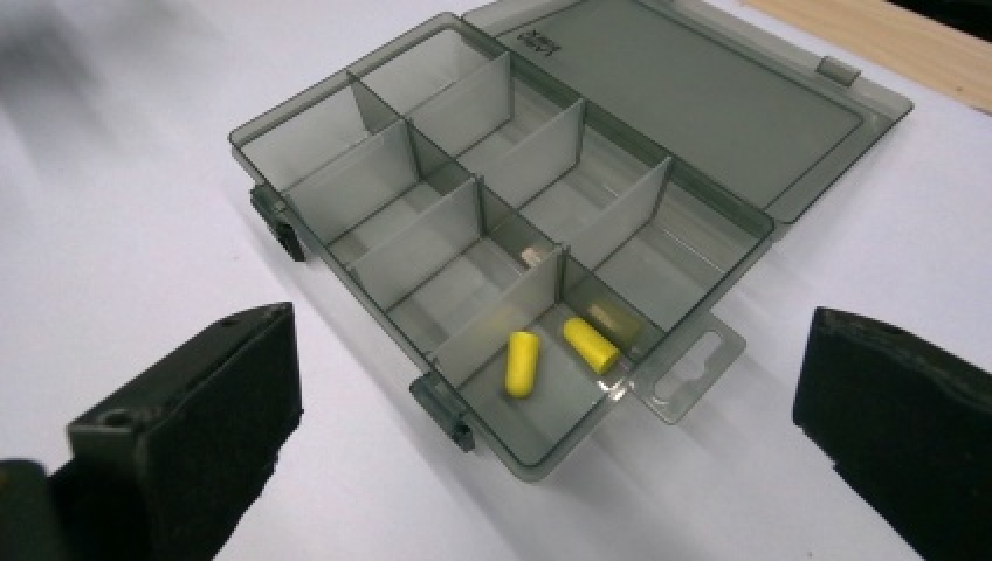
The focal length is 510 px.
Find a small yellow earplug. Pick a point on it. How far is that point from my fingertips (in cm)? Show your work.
Where the fingertips would meet: pixel (535, 310), depth ≈ 11.2 cm
Small yellow earplug: pixel (600, 354), depth ≈ 19.5 cm
Forward = object depth − fingertip depth = 19.5 − 11.2 = 8.3 cm
Right of the fingertips ≈ 3.1 cm
Down from the fingertips ≈ 2.2 cm
Total distance = √(forward² + right² + down²) = √(8.3² + 3.1² + 2.2²) = 9.1 cm
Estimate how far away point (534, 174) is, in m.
0.237
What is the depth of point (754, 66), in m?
0.283
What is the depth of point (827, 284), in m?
0.218
